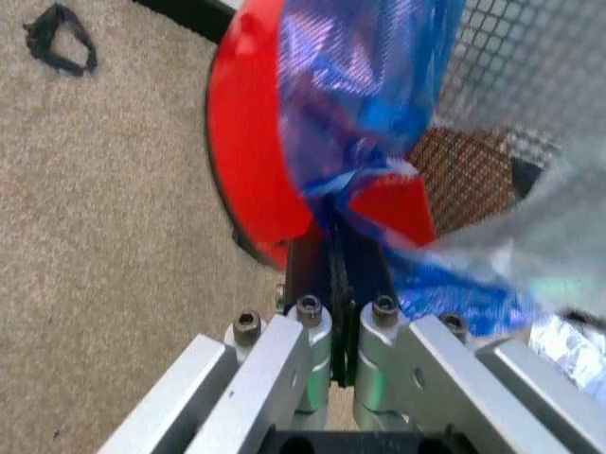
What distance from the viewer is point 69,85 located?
0.332m

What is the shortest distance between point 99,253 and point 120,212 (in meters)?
0.039

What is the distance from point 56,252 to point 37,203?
1.56 inches

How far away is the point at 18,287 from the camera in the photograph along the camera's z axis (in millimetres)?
264

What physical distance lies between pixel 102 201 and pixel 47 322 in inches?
3.88

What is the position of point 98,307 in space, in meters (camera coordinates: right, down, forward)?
(-0.194, 0.059, 0.291)

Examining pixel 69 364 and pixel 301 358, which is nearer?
pixel 301 358

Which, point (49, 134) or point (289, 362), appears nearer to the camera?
point (289, 362)

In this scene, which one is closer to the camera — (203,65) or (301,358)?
(301,358)

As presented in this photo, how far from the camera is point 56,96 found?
322 millimetres

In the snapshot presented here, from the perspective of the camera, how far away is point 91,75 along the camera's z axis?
0.348 m

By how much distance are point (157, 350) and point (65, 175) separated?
162mm

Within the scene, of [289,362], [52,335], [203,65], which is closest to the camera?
[289,362]

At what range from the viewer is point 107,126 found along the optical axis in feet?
1.124

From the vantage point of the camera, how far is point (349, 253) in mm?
114

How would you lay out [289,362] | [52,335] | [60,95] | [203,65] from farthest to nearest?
[203,65] > [60,95] > [52,335] > [289,362]

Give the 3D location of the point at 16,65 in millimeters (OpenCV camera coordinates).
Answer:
(-289, -122, 309)

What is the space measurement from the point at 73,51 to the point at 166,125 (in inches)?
4.35

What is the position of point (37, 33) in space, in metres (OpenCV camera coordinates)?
(-0.283, -0.155, 0.327)

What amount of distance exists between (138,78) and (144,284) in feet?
0.644

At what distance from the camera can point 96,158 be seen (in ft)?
1.072

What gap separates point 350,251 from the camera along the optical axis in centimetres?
11.5

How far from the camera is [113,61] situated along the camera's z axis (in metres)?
0.365
